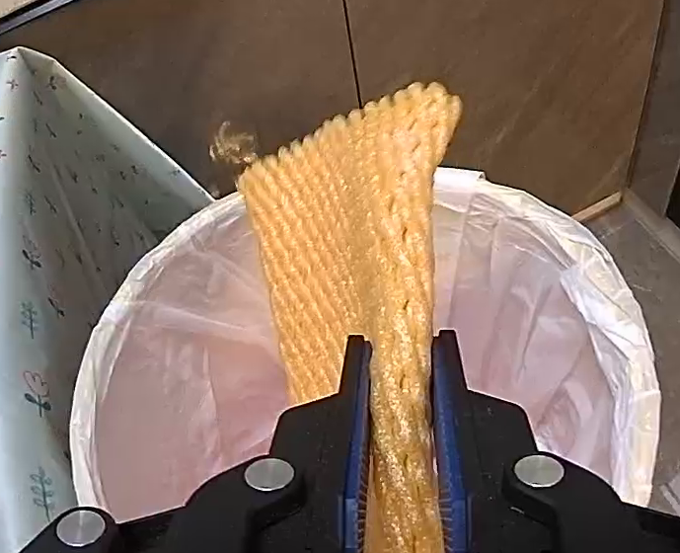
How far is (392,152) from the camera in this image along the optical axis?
0.138m

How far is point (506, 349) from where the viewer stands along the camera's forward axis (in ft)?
1.118

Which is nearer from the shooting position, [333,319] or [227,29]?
[333,319]

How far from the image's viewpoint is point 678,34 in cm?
77.0

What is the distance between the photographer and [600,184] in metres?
1.032

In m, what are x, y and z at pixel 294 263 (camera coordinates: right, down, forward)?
(-0.011, -0.003, 0.147)

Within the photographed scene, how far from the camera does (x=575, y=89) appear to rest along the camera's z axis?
81.6cm

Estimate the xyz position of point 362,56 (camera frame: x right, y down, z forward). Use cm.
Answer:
(2.2, -23.8, 63.7)

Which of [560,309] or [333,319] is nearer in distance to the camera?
[333,319]

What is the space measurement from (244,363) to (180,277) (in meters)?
0.087

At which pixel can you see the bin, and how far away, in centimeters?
(634,334), 22.5 centimeters

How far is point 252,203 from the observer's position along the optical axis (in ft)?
0.519

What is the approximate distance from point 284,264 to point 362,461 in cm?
6.9

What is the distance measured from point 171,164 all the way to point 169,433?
347mm

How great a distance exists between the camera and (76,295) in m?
0.347

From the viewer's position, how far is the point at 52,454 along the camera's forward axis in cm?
23.7

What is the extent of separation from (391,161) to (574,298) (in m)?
0.151

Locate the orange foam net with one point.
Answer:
(365, 252)

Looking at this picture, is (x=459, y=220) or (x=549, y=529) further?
(x=459, y=220)
